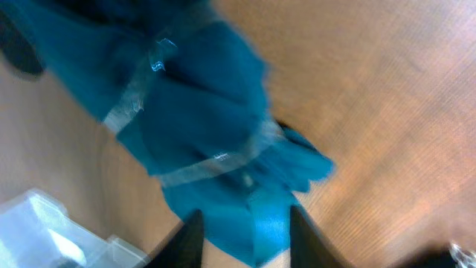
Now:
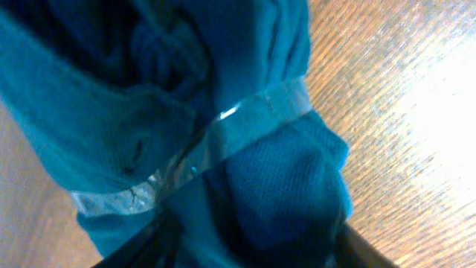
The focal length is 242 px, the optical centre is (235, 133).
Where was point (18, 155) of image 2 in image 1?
[71, 133]
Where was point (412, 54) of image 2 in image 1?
out of view
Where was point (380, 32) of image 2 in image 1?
out of view
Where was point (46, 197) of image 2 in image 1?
[99, 156]
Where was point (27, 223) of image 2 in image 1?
[97, 180]
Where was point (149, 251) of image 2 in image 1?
on the gripper
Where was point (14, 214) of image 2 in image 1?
[87, 176]
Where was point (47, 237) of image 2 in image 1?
[112, 184]
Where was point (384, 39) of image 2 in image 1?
out of view
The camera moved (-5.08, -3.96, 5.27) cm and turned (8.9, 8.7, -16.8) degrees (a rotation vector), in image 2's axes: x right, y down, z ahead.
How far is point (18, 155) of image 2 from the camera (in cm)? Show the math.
Same point in image 1: (71, 133)
Lens distortion: small
Without the rotation = (71, 133) rotated by (-8.9, -8.7, 16.8) degrees = (14, 113)
Parallax in y = 113 − 155 = -42 px
Pixels from centre = 113 − 133 = -20 px
Depth = (focal length × move down − pixels from centre × move ahead) ÷ parallax = (242 × (-3.96) − (-20) × 5.27) ÷ (-42) = (-958.32 − (-105.4)) ÷ (-42) = -852.92 ÷ (-42) = 20.3 cm
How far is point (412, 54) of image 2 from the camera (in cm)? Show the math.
Same point in image 1: out of view, so can't triangulate
Depth by eye ≈ 9.5 cm
